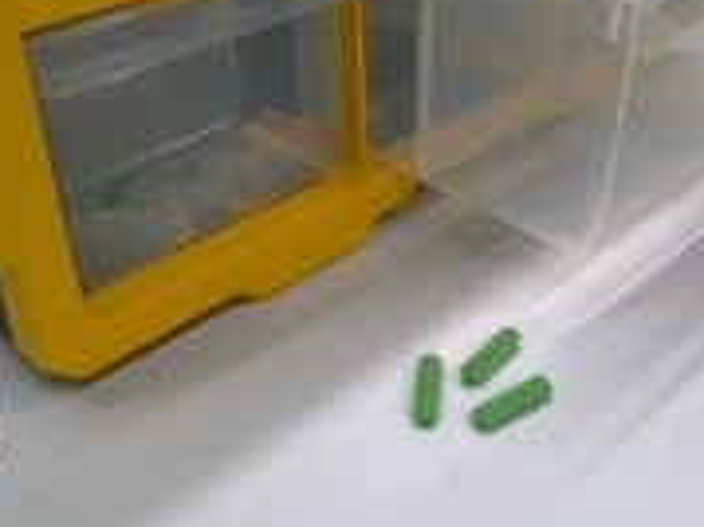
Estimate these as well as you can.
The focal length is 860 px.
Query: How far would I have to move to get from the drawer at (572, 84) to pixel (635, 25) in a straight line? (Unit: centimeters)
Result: 3cm
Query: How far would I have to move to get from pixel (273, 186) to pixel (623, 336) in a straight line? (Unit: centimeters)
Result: 12cm
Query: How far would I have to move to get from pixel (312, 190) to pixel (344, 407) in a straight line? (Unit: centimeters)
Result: 9cm
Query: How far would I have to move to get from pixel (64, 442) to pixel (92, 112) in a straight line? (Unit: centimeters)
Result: 9cm
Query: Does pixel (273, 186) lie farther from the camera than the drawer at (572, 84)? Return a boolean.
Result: true
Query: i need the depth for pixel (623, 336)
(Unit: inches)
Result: 11in
